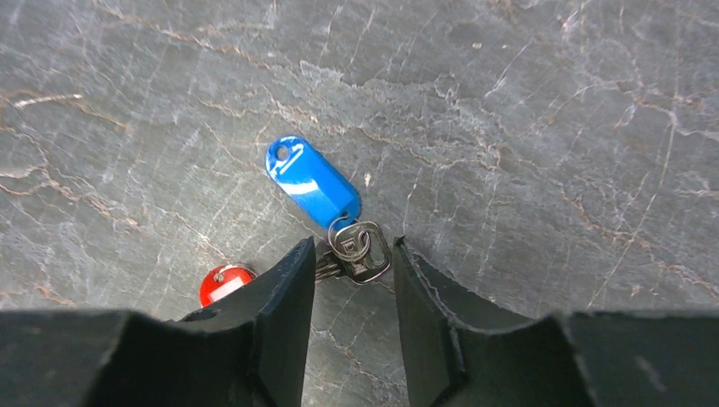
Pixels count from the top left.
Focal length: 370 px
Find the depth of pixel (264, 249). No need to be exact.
I'd say 16 cm.
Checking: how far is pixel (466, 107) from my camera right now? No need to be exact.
16 cm.
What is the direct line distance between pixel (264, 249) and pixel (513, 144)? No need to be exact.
Around 12 cm, point to point.
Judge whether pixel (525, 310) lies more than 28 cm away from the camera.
No.
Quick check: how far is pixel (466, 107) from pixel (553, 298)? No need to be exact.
Roughly 9 cm in a straight line.
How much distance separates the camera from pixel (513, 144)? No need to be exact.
Looks like 15 cm.
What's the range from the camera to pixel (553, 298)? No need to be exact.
That's 15 cm.
